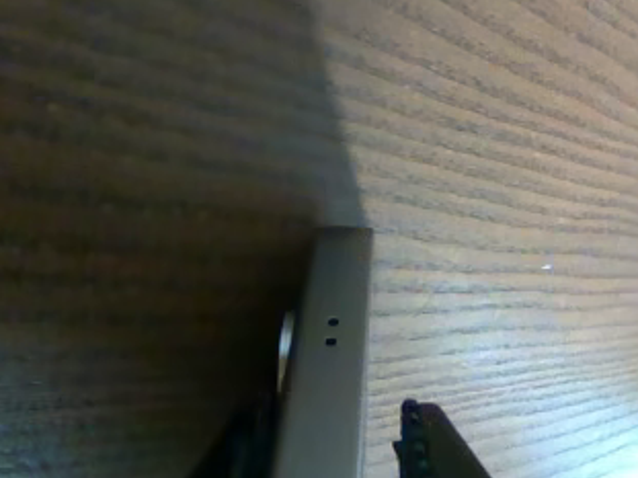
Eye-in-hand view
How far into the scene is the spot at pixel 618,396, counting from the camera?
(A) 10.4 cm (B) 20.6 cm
B
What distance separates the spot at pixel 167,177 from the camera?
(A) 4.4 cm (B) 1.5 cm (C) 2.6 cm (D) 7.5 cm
D
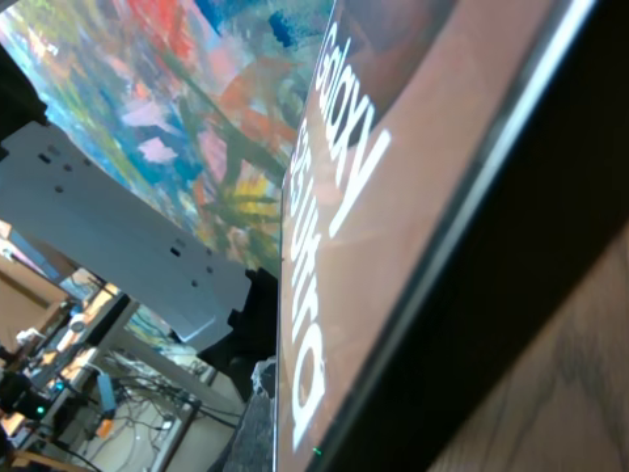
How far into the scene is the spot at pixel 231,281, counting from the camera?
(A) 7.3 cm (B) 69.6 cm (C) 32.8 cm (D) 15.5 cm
C
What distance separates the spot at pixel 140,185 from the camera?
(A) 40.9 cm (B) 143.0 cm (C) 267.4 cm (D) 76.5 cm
B
